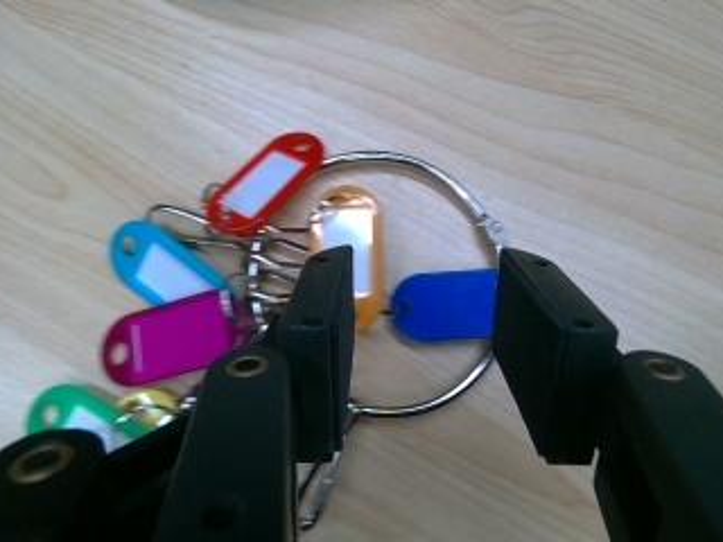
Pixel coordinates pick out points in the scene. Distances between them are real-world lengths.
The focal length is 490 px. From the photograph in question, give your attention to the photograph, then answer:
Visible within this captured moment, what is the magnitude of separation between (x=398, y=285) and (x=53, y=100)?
0.135 m

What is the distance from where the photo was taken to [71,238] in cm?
16.1

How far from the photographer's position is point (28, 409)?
147 millimetres

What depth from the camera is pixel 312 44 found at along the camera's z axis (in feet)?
0.608

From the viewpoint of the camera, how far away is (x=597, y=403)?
74 mm

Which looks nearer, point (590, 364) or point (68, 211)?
point (590, 364)

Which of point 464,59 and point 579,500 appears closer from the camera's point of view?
point 579,500

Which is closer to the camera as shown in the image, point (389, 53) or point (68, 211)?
point (68, 211)

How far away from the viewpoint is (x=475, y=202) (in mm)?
169

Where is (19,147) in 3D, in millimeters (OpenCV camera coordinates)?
(-113, -41, 168)

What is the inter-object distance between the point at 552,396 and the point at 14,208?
170mm

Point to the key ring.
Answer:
(412, 281)

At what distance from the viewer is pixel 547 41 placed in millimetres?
193

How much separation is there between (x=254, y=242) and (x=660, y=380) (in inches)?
4.73

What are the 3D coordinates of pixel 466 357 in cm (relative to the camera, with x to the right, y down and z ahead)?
(3.4, 2.8, 15.7)

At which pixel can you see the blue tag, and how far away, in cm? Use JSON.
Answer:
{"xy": [448, 303], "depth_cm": 15.3}

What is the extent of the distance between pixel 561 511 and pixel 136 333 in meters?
0.139

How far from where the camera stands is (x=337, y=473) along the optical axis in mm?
146

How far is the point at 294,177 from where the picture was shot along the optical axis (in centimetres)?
16.0
